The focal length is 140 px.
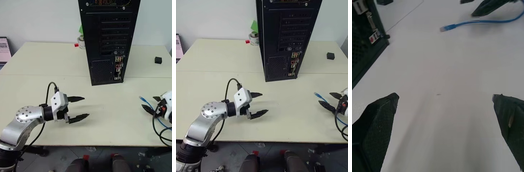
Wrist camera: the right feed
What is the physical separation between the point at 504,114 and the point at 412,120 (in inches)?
5.08

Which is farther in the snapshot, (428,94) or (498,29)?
(498,29)

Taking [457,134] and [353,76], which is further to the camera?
[353,76]

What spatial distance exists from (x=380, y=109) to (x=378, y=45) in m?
0.263

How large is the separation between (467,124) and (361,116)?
130 millimetres

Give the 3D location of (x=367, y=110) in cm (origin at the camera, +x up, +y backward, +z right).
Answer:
(-1.3, -7.1, -3.7)

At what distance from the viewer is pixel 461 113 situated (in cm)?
18.6

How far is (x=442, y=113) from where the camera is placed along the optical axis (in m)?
0.191

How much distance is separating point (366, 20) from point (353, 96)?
14.2 cm

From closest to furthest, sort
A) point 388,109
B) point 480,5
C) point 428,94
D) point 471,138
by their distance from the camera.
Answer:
point 388,109
point 471,138
point 428,94
point 480,5

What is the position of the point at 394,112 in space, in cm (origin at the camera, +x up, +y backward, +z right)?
(-1.9, -9.7, -3.0)

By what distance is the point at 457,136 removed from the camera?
163 millimetres

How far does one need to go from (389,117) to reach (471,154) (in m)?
0.097

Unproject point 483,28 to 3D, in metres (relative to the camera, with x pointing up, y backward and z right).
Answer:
(0.130, -0.322, 0.104)

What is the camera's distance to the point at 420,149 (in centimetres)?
16.0

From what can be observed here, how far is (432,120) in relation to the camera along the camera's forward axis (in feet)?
0.610

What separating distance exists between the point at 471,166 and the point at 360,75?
23.3cm

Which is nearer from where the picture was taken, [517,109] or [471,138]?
[517,109]

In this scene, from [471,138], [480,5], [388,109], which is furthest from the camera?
[480,5]

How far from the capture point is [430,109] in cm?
19.8

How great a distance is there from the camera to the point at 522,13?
13.63 inches

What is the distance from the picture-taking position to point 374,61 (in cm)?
28.9

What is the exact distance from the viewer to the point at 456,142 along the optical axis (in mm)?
158
